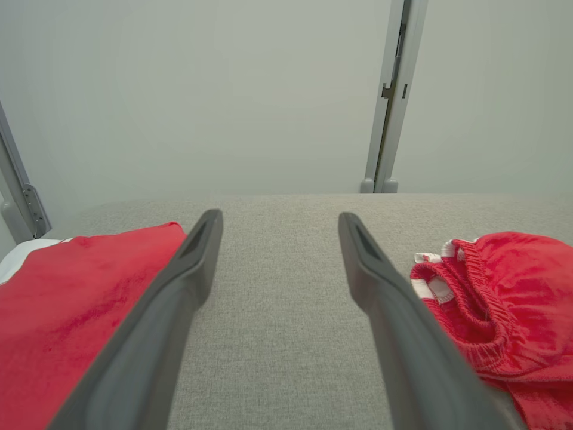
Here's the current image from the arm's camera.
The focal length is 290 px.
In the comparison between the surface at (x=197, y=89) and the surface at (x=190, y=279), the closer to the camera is the surface at (x=190, y=279).
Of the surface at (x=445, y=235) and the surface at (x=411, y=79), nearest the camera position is the surface at (x=445, y=235).
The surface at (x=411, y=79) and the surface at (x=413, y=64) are 3.3 centimeters apart.
